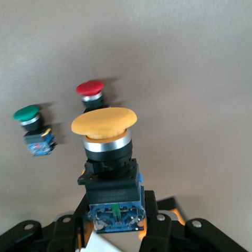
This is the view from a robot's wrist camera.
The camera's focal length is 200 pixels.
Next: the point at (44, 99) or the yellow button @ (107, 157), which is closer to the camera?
the yellow button @ (107, 157)
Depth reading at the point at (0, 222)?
~486 millimeters
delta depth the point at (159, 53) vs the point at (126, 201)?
~142 millimeters
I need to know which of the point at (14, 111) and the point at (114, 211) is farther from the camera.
the point at (14, 111)
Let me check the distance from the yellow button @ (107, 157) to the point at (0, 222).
~510 millimeters
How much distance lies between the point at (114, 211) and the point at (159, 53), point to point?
~212 millimeters
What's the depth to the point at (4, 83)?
~317 millimeters
